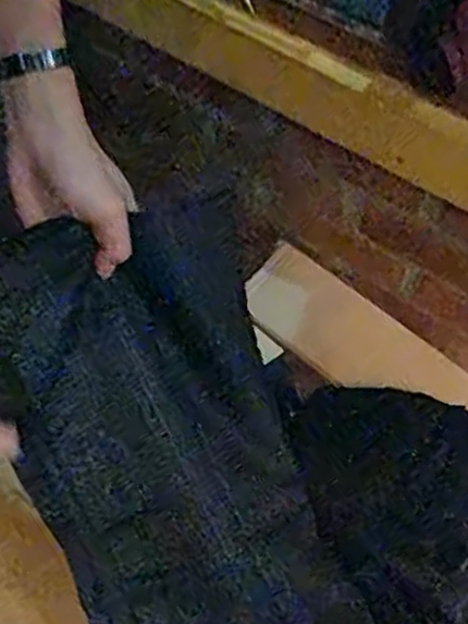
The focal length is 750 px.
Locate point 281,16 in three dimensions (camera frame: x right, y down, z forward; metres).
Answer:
(0.053, -0.324, 0.865)

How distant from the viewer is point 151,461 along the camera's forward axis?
0.548 m

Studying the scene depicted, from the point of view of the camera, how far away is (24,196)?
19.76 inches

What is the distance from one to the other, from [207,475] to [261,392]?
0.080 meters

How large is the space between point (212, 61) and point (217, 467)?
0.559 meters

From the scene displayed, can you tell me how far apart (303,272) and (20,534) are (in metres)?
0.491

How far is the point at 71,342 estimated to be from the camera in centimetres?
52.7

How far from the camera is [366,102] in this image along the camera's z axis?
2.762ft

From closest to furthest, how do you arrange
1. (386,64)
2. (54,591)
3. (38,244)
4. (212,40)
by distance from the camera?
(38,244), (54,591), (386,64), (212,40)

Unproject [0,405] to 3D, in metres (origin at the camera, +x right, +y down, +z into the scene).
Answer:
(-0.163, 0.066, 0.523)

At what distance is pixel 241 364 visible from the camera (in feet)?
1.937

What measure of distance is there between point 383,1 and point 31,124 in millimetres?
458

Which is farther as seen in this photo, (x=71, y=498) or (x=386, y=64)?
(x=386, y=64)

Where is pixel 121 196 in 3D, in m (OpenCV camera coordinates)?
(-0.074, -0.074, 0.502)

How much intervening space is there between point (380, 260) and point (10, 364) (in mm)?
639

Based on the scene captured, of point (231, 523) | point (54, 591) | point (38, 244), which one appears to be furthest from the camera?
point (54, 591)

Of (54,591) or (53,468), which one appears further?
(54,591)

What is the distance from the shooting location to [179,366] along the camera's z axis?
0.567 meters

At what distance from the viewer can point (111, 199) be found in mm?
499

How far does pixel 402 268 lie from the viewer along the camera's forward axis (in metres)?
1.019

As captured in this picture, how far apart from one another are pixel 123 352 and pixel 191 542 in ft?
0.504

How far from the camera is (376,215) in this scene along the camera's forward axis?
3.192 feet

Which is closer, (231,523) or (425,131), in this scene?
(231,523)
